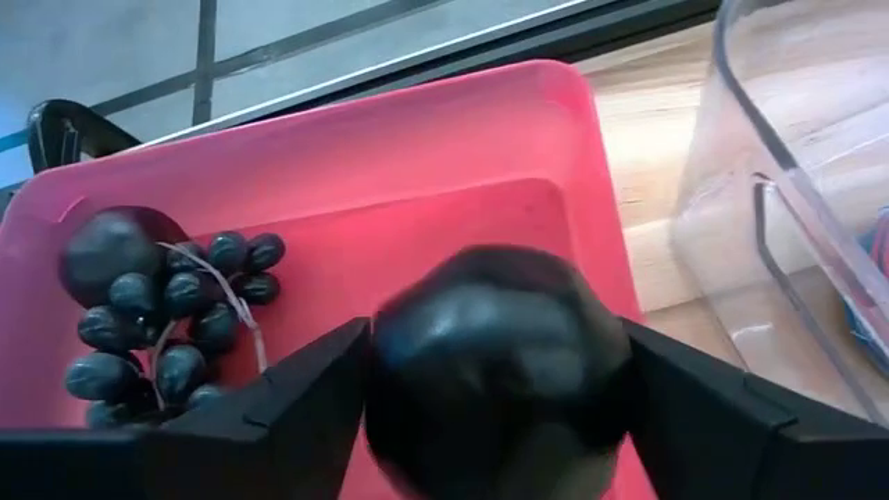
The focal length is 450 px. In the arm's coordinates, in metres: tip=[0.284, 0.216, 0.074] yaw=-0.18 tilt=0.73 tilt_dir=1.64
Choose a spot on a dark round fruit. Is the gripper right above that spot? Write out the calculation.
Dark round fruit: at (227, 250)
Spot straight below the gripper: (490, 332)
Offset right in the picture: about -0.123 m
Offset up in the picture: about 0.051 m
Picture right, in the arm's axes = (cos(yaw), sin(yaw)) = (cos(-0.18), sin(-0.18)) = (0.984, -0.179)
Picture up, in the arm's axes = (-sin(yaw), cos(yaw)) = (0.179, 0.984)
Move = offset right * picture right + offset up * picture up = -0.123 * (0.984, -0.179) + 0.051 * (0.179, 0.984) = (-0.112, 0.072) m
Target = tip + move = (0.284, 0.216) + (-0.112, 0.072) = (0.172, 0.288) m
Length of the move = sqrt((-0.112)^2 + 0.072^2) = 0.133 m
Lined up (within 0.02 m)? 0.133 >= 0.02, so no
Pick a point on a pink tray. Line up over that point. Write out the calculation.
Pink tray: at (393, 178)
Spot straight below the gripper: (490, 332)
Offset right in the picture: about -0.057 m
Offset up in the picture: about 0.094 m
Picture right, in the arm's axes = (cos(yaw), sin(yaw)) = (cos(-0.18), sin(-0.18)) = (0.984, -0.179)
Picture up, in the arm's axes = (-sin(yaw), cos(yaw)) = (0.179, 0.984)
Move = offset right * picture right + offset up * picture up = -0.057 * (0.984, -0.179) + 0.094 * (0.179, 0.984) = (-0.039, 0.103) m
Target = tip + move = (0.284, 0.216) + (-0.039, 0.103) = (0.245, 0.319) m
Length of the move = sqrt((-0.039)^2 + 0.103^2) = 0.110 m
Lined up before the move (within 0.02 m)? 0.110 >= 0.02, so no
